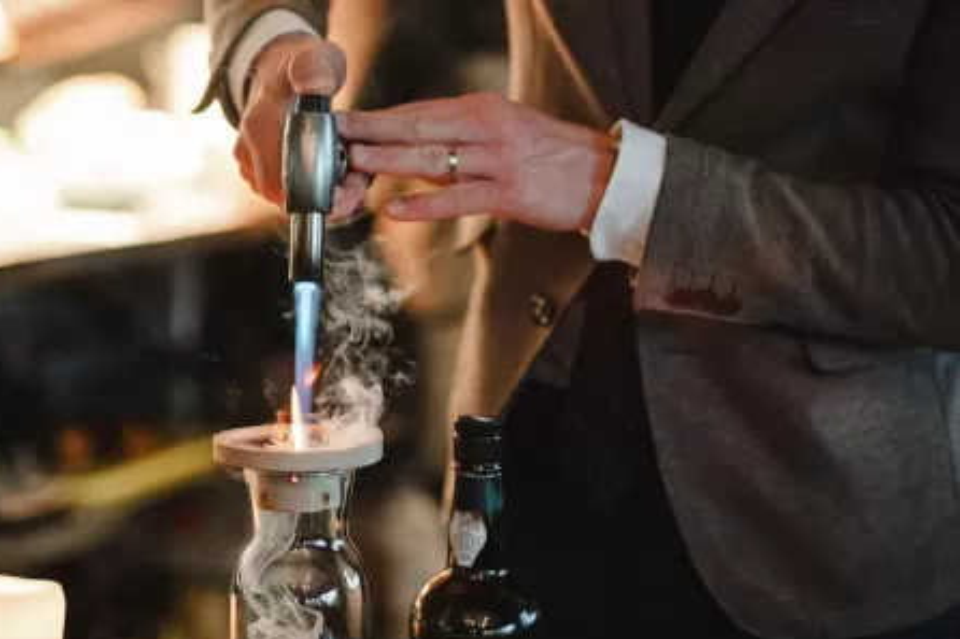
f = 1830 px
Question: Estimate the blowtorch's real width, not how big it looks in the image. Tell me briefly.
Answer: Side to side, the width of the blowtorch is about 3.6 cm.

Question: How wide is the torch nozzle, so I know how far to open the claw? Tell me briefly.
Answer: Side to side, the width of the torch nozzle is about 2.0 cm.

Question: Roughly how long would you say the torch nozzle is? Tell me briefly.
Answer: Tip to tip, the torch nozzle measures about 4.4 cm.

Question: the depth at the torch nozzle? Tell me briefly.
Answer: From the lens, the torch nozzle is about 120.0 cm away.

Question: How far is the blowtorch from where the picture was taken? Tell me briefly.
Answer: From the viewpoint of this photo, the blowtorch is 118.5 cm away.

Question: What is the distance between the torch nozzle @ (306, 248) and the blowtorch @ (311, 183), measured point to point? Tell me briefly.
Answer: The vector from the torch nozzle @ (306, 248) to the blowtorch @ (311, 183) has a length of 4.4 cm.

